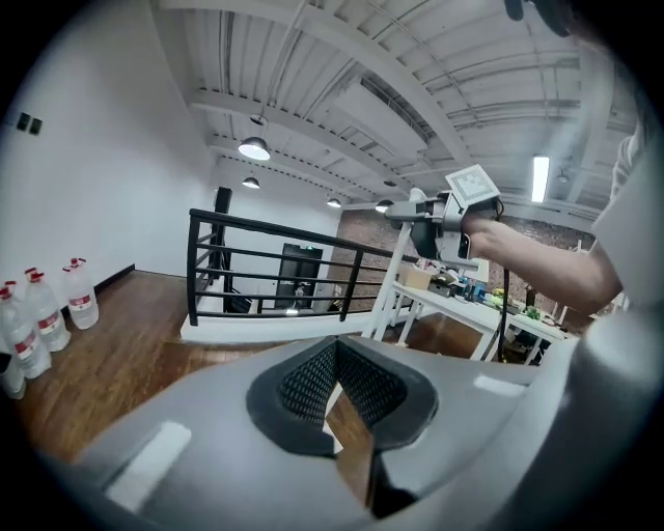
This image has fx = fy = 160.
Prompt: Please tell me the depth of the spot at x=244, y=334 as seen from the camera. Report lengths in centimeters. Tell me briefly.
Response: From the lens, the spot at x=244, y=334 is about 113.7 cm away.

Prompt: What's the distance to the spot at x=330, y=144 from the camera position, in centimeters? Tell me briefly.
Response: Seen from the camera, the spot at x=330, y=144 lies at a depth of 264.4 cm.

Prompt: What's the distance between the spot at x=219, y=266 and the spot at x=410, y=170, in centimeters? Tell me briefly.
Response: The 3D distance between the spot at x=219, y=266 and the spot at x=410, y=170 comes to 428.3 cm.

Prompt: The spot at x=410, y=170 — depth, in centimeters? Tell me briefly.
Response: The depth of the spot at x=410, y=170 is 324.4 cm.

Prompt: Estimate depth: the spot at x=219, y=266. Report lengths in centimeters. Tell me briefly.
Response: The spot at x=219, y=266 sits 182.1 cm from the camera.

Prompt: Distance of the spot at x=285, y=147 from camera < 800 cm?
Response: yes

